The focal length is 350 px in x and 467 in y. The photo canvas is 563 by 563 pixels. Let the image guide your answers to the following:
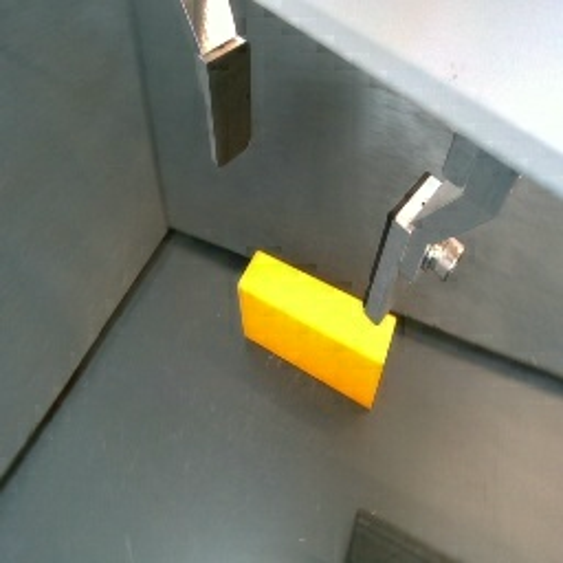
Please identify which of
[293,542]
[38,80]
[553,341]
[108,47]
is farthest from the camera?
[108,47]

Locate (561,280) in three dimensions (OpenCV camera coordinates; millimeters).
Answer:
(191, -2, 227)

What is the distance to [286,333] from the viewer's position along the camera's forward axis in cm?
23.1

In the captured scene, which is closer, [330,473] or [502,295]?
[330,473]

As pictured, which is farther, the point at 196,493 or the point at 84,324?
the point at 84,324

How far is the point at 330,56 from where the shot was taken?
26.7 cm

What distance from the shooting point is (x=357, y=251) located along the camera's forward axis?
26.4 cm

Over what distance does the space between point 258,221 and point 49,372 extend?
174mm

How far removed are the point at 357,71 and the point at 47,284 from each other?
0.843 ft

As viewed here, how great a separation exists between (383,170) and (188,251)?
17.4 centimetres

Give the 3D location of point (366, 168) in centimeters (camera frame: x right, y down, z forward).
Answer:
(6.9, -6.6, 26.1)

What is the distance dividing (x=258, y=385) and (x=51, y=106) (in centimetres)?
22.5

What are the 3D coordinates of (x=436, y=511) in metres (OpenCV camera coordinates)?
(0.095, 0.100, 0.201)

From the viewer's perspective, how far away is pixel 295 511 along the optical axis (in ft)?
0.67

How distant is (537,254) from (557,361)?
0.06 meters

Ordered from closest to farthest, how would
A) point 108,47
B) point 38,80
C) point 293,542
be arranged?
point 293,542 → point 38,80 → point 108,47

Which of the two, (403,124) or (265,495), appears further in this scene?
(403,124)

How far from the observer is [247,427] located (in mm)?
230

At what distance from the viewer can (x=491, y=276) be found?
238 millimetres

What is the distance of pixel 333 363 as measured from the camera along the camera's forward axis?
223 mm

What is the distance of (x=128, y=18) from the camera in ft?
1.04

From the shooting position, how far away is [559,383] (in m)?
0.24

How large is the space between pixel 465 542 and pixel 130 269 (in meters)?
0.27
